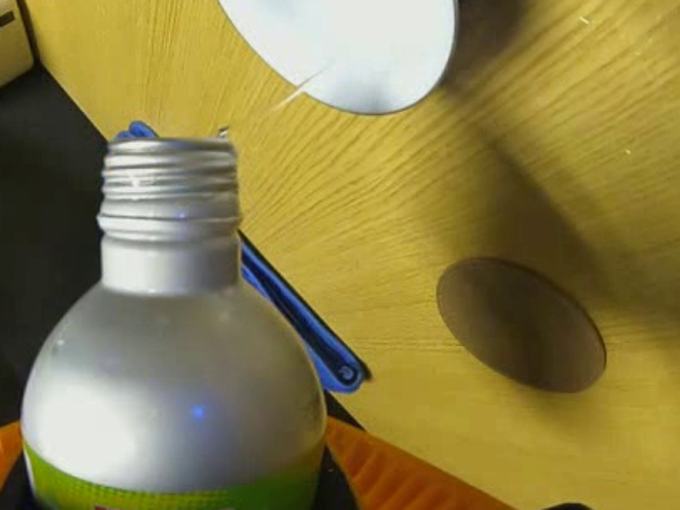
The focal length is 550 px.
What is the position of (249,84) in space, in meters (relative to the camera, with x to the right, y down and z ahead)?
(-0.053, -0.122, 0.317)

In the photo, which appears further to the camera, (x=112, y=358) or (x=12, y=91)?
(x=12, y=91)

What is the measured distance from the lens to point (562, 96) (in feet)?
0.569

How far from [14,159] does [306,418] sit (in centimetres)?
61.8

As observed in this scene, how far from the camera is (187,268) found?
9.6 cm

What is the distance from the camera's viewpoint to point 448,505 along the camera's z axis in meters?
0.105

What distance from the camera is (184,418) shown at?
0.087 metres

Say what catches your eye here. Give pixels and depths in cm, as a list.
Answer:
- tilted silver green-labelled bottle [171, 480]: 8.4 cm
- round brown coaster [522, 325]: 28.6 cm

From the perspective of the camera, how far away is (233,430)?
0.299 ft

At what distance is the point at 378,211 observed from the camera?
12.41 inches

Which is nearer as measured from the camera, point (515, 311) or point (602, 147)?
point (602, 147)

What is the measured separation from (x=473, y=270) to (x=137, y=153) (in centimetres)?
22.8

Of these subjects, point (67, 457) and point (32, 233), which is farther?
point (32, 233)

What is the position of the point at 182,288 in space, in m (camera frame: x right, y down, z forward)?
(-0.029, 0.007, 0.097)

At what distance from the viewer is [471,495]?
0.357 ft

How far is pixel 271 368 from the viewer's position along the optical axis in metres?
0.101

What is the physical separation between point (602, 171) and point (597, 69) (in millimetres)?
46
